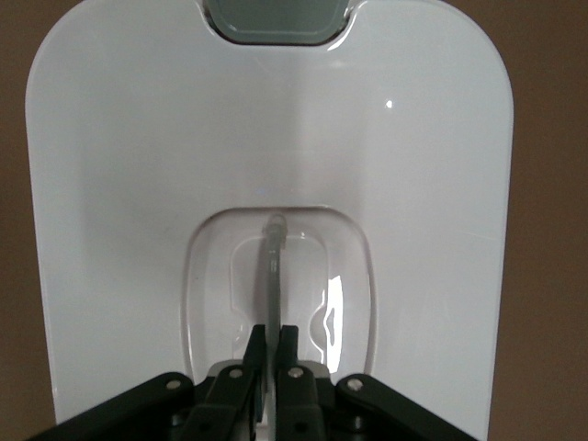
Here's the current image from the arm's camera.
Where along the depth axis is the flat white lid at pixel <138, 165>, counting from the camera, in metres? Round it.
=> 0.18
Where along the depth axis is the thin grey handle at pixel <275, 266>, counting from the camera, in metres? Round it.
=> 0.18
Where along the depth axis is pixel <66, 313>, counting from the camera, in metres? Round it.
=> 0.19
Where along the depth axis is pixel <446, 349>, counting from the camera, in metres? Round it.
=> 0.21
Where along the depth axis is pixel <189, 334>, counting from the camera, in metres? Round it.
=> 0.20
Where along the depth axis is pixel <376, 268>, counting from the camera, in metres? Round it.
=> 0.20
